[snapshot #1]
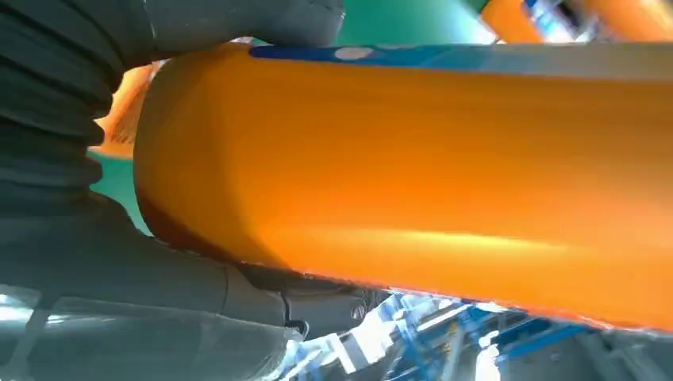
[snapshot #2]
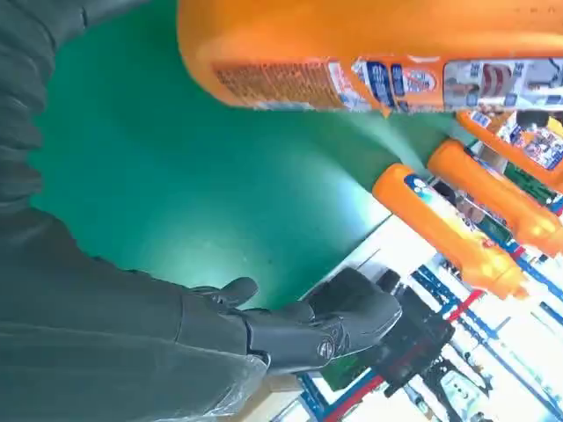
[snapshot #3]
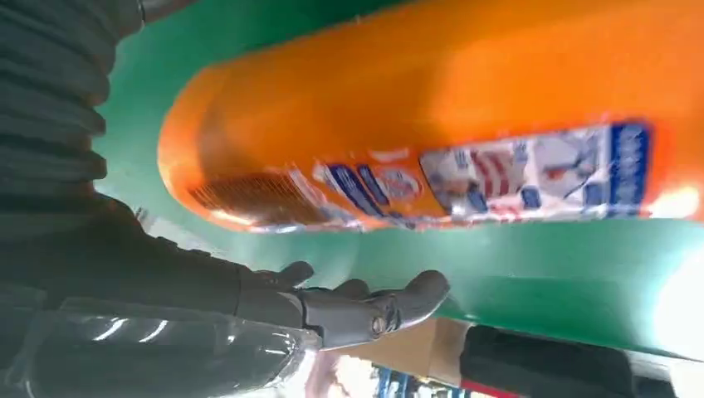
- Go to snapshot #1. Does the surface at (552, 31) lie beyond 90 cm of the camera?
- no
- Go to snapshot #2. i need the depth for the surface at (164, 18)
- Estimated at 25.5 cm.
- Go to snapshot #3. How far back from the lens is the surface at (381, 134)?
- Looks like 9.7 cm.
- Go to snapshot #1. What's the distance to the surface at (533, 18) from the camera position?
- It's 44.4 cm away.
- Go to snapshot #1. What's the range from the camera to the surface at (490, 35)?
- I'd estimate 58.2 cm.
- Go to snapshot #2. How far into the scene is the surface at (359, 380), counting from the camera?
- I'd estimate 229.9 cm.
